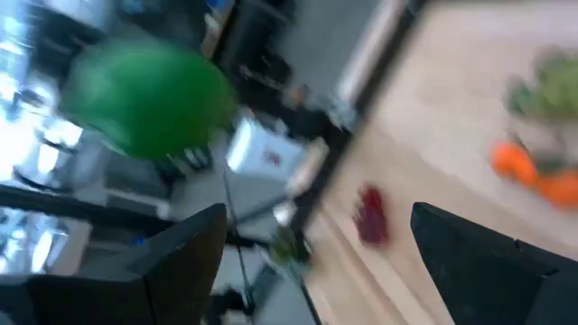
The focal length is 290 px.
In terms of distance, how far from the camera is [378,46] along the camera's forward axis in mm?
754

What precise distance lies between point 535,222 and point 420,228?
0.375 meters

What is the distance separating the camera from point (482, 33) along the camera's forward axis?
0.507m

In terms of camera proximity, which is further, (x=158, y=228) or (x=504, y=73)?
(x=158, y=228)

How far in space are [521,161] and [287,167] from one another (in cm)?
229.1

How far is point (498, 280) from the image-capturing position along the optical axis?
0.067 meters

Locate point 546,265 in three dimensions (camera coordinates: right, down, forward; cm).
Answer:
(5.4, 2.1, 6.0)

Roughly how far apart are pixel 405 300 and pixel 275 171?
2.133m

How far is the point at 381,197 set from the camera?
0.604 meters

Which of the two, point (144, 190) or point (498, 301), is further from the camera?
point (144, 190)

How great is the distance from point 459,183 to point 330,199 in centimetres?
34.0

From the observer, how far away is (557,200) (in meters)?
0.324

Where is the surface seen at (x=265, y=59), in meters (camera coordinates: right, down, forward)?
(-0.323, -1.352, 3.737)

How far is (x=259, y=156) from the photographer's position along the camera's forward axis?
8.135ft

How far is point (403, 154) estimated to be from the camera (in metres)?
0.587

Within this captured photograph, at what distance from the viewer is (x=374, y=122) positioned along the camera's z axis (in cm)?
69.5

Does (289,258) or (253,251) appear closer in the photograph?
(289,258)
